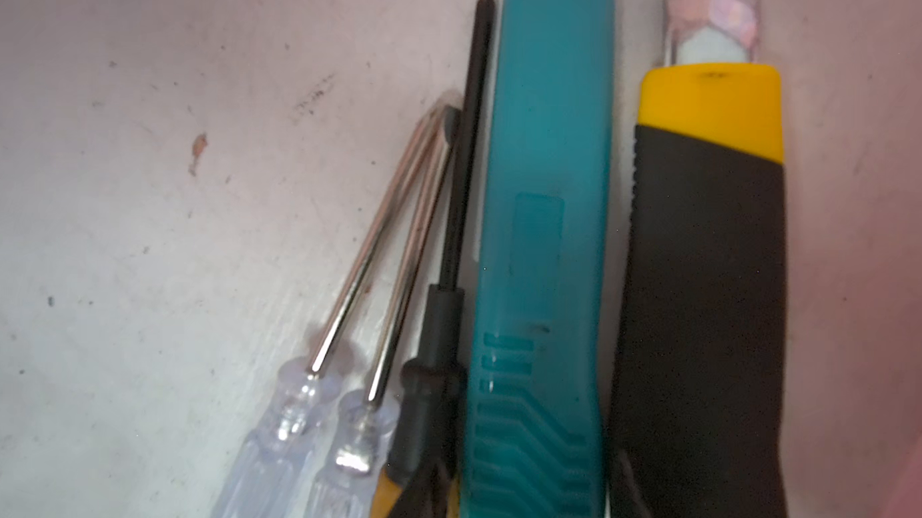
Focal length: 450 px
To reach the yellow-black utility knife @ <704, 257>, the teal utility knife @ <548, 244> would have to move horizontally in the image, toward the right.
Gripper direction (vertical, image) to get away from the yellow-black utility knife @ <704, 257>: down.
